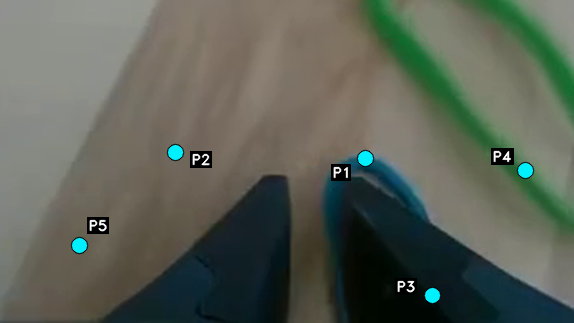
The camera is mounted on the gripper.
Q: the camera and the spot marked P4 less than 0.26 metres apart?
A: Yes
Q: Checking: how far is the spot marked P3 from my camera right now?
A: ~0.068 metres
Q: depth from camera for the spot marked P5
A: ~0.092 metres
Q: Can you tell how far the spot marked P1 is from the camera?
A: ~0.107 metres
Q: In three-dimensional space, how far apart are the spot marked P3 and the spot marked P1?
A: ~0.042 metres
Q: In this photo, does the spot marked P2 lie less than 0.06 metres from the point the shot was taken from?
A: No
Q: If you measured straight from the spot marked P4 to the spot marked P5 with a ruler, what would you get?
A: ~0.077 metres
